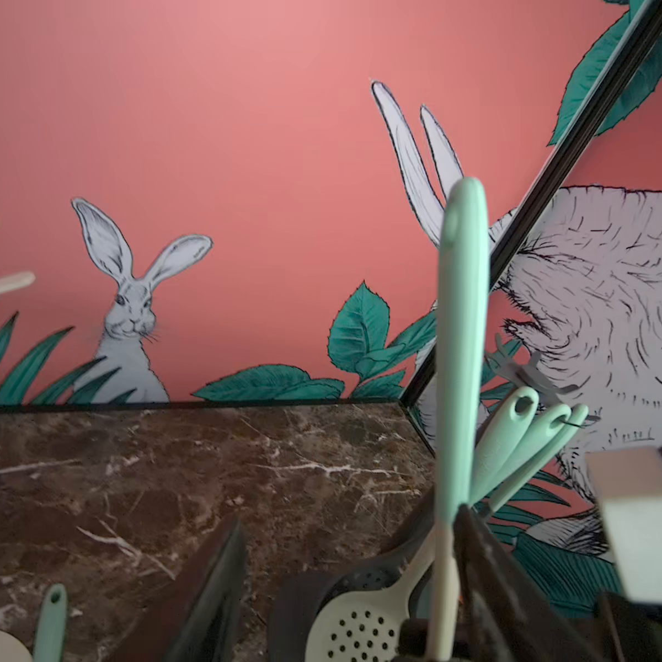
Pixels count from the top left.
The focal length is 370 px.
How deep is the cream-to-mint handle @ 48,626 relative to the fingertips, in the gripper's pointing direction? 12.8 cm from the fingertips.
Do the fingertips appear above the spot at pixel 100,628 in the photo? Yes.
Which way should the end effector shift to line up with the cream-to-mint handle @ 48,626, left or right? The answer is left.
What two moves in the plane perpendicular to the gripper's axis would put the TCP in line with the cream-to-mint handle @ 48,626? Move 28.1 cm to the left and 31.2 cm down.
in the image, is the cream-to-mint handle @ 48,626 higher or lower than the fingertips In the image, the cream-to-mint handle @ 48,626 appears lower than the fingertips.
